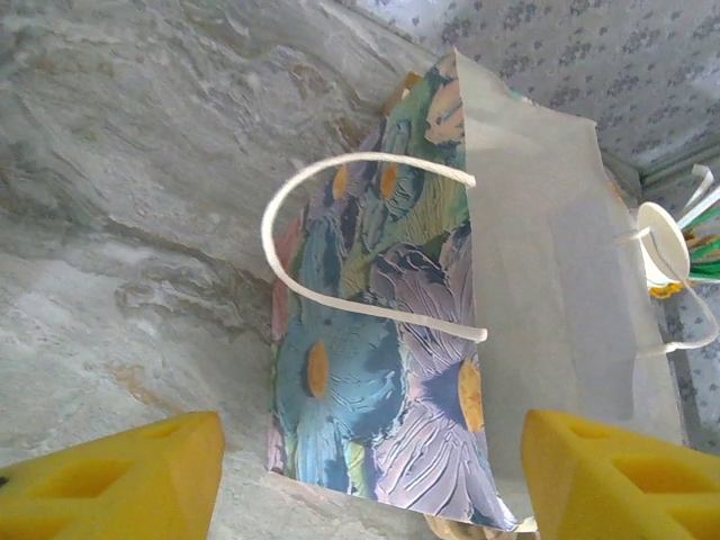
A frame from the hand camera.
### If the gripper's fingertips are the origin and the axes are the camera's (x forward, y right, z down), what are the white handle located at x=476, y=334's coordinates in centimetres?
6.8, 3.9, -1.2

